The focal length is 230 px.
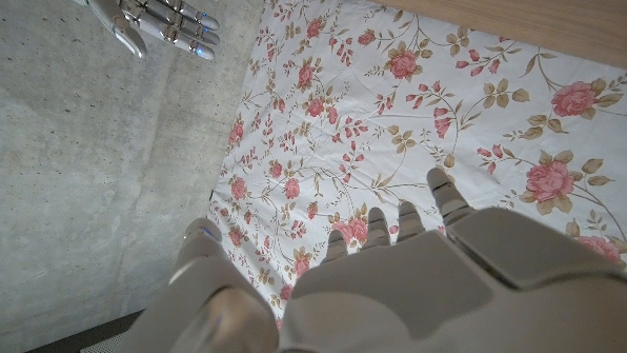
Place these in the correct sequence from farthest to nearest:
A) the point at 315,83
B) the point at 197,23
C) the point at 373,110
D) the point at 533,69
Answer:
the point at 315,83 → the point at 373,110 → the point at 533,69 → the point at 197,23

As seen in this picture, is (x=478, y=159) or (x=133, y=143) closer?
(x=478, y=159)

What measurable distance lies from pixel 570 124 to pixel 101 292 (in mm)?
1584

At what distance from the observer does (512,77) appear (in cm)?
41.4

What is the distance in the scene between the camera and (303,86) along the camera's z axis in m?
0.711

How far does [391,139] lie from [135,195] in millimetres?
966

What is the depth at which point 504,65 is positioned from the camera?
422 millimetres

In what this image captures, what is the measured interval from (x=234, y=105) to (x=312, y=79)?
18.74 inches

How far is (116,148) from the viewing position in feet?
2.608

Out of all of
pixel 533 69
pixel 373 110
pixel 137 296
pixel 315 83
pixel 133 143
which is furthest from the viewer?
pixel 137 296

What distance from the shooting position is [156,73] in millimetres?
772

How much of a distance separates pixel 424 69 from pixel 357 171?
24.6cm

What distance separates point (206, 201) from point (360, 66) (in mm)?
946

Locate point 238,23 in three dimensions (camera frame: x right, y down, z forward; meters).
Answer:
(-0.273, -0.507, 0.872)

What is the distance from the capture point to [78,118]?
27.25 inches

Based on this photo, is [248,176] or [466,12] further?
[248,176]

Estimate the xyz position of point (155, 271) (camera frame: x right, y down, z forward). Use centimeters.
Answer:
(-80.3, 44.3, 117.0)

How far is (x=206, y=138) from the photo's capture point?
1005 millimetres

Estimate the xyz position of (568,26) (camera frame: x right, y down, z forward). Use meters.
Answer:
(0.348, -0.187, 0.328)

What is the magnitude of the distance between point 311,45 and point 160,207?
2.858 feet

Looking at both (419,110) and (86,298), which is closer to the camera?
(419,110)

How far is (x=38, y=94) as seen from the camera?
0.616 meters

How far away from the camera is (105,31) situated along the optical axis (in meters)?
0.647
